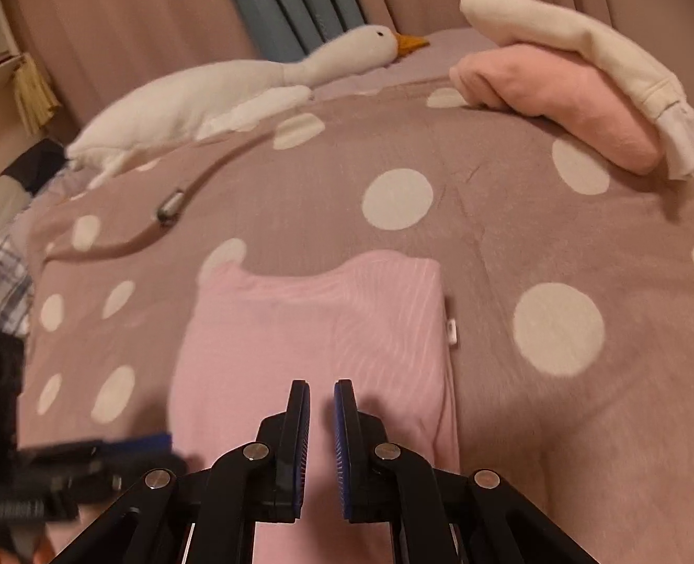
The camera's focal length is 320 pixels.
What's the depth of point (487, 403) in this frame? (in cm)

I'd say 15.9 centimetres.

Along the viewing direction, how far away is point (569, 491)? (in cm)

Around 10.7 centimetres.

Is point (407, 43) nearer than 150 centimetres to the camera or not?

Yes

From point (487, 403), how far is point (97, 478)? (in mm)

The distance is about 206 millimetres.

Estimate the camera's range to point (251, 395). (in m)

It's 0.161 metres away.

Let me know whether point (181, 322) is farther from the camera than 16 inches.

No

